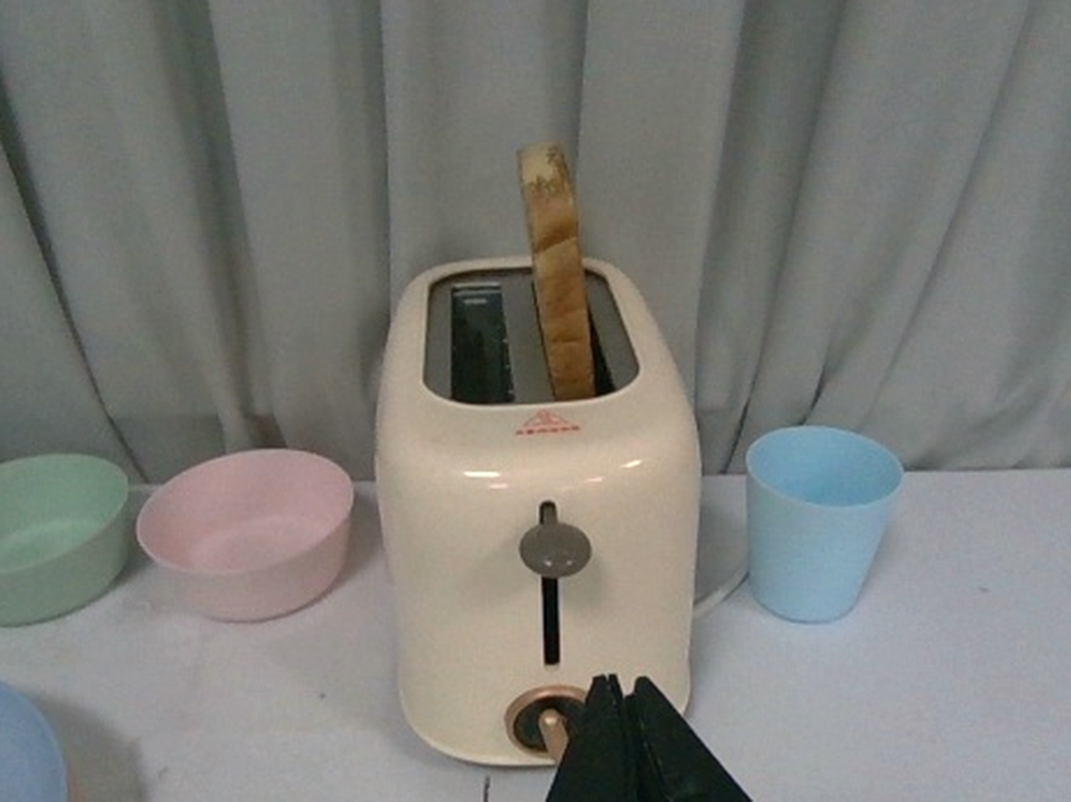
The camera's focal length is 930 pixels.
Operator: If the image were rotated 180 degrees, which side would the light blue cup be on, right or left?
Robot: left
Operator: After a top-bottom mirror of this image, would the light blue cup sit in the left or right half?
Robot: right
